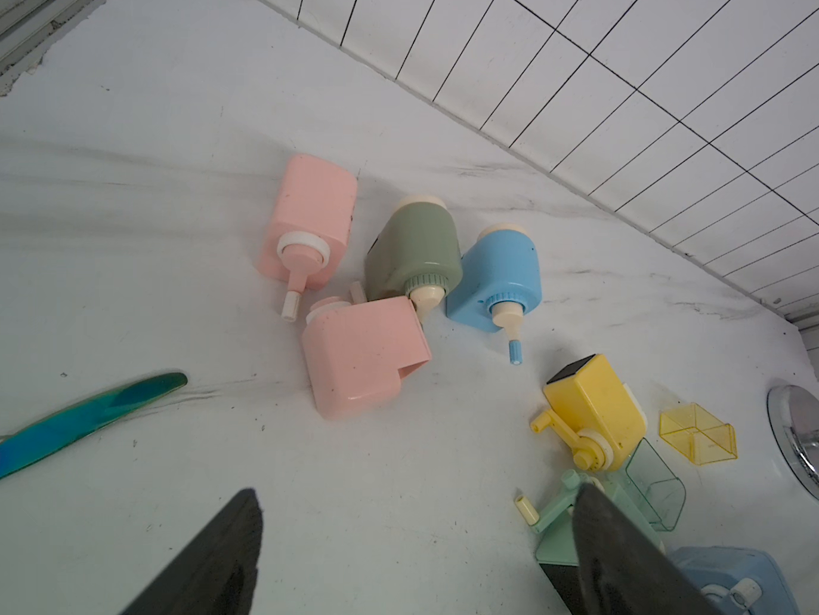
Determine whether the pink soap dispenser at (307, 231) is positioned to the right of the gripper in the frame. No.
What's the z-distance of the pink soap dispenser at (307, 231) from the camera, in m? Round it. Roughly 0.26 m.
